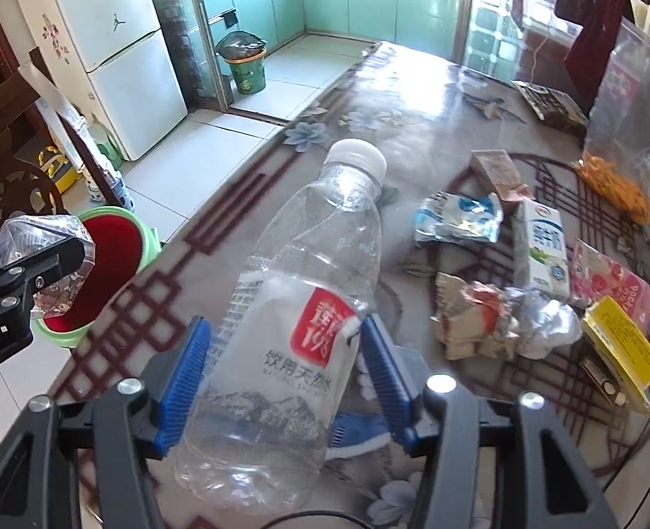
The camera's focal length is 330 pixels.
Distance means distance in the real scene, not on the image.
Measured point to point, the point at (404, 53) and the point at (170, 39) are 160.5cm apart.
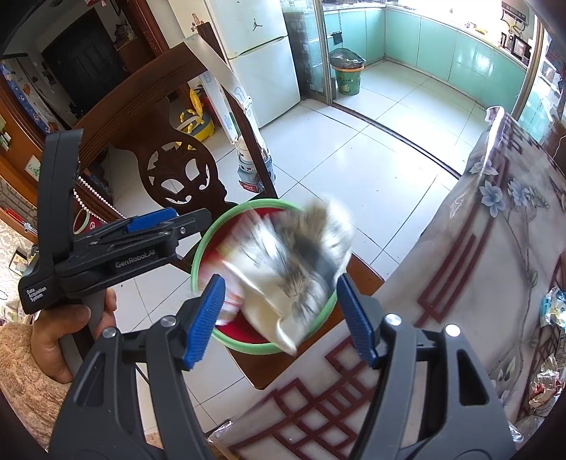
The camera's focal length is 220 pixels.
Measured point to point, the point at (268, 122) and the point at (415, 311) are 161.1cm apart.
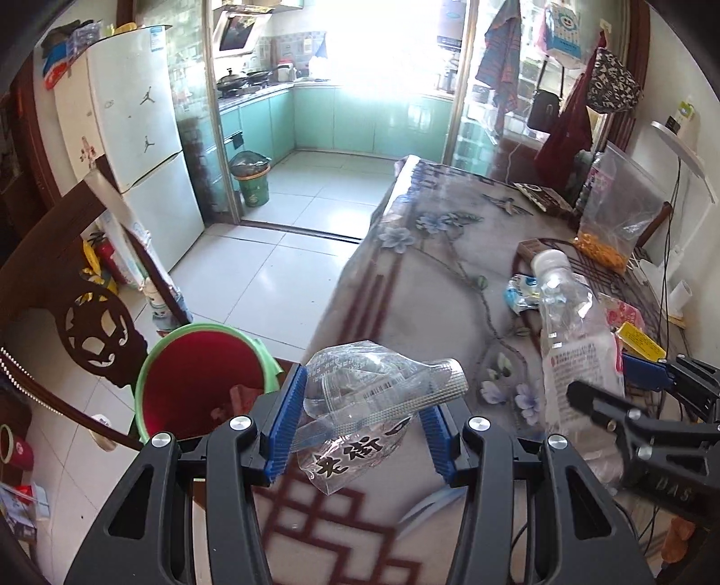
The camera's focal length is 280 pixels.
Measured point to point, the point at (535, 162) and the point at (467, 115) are 34.3cm apart.
